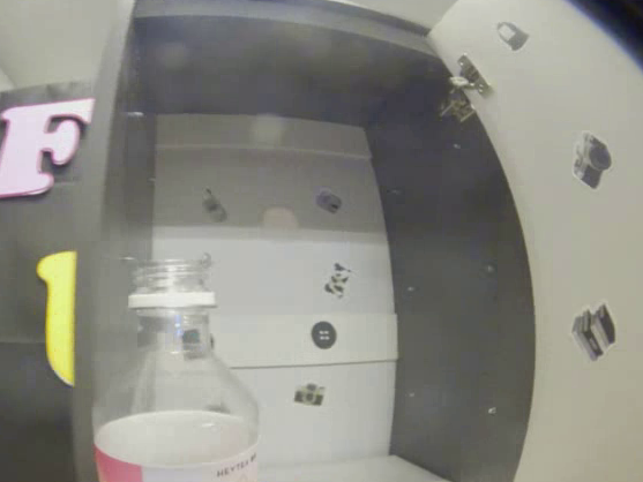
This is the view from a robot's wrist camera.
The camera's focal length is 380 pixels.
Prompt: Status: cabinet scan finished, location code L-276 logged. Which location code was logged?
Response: L-276

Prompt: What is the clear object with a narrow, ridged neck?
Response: It is an uncapped bottle.

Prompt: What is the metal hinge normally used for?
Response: It lets the door swing open and shut.

Prompt: What depth would a depth sensor at the camera report for the surface at column 52, row 43 in cm? Number only.
Response: 167.6

Prompt: Relative to the surface at column 399, row 454, how far back does the surface at column 162, row 140 sit in cm? Number only.
Response: 9.1

Prompt: Between the surface at column 192, row 157 and the surface at column 157, row 444, which is at greater depth?
Response: surface at column 192, row 157

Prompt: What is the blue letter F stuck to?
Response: The F is pink, not blue; it's on a dark surface.

Prompt: Work out how far the cabinet @ column 276, row 236 is from the camera's viewpoint. (Unit: cm) Number only.
Response: 57.2

